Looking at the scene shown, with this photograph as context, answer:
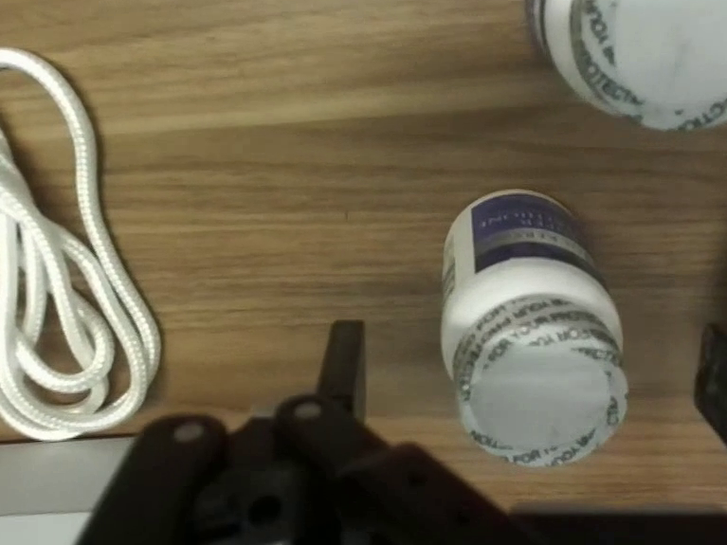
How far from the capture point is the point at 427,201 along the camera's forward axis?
0.228 meters

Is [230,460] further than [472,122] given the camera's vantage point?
No

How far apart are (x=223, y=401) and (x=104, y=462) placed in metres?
0.047

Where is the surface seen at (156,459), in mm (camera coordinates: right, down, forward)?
(-31, 28, 106)

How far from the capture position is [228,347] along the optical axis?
10.32 inches

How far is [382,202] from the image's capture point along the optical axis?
230 millimetres

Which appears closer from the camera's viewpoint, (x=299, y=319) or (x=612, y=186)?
(x=612, y=186)

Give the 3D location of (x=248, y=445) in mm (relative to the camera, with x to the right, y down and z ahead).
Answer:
(-19, 29, 118)

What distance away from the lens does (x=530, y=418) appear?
0.159 metres

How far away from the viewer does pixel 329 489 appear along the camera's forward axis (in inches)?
4.05

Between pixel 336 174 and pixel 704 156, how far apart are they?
11.6 cm

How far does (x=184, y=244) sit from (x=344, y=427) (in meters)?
0.148

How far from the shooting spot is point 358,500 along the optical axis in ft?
0.305

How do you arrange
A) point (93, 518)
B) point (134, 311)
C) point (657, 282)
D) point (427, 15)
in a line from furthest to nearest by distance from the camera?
point (134, 311) → point (657, 282) → point (427, 15) → point (93, 518)

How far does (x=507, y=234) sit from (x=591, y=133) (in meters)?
0.051

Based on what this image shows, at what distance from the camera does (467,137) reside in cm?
21.7

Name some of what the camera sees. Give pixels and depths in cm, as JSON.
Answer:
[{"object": "white bottle", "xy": [534, 314], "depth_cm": 15.3}]

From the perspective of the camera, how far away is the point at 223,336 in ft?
0.854
